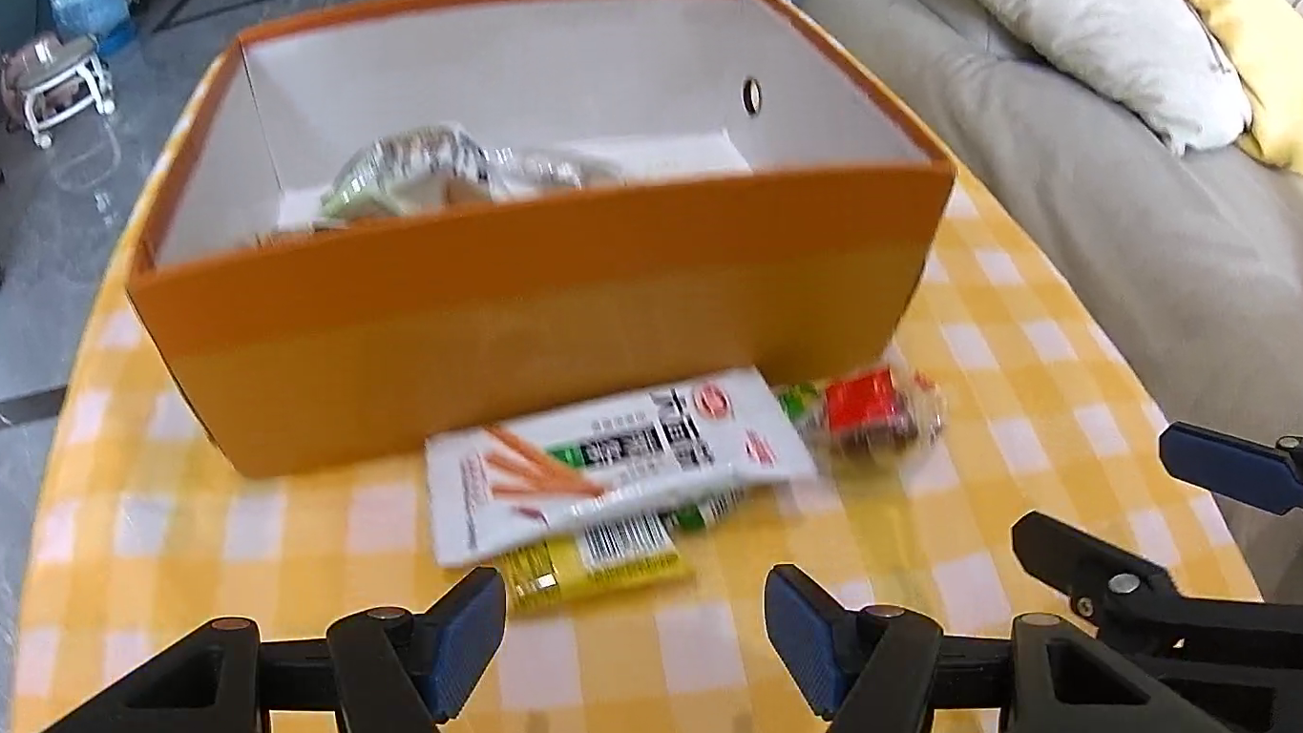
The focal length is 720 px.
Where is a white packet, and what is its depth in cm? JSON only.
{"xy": [522, 482], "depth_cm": 24.6}
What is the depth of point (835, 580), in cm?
25.4
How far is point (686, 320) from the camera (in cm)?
25.7
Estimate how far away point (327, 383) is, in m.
0.233
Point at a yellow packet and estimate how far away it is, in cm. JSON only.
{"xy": [601, 559], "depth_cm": 24.2}
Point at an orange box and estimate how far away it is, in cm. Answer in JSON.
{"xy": [771, 232], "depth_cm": 23.4}
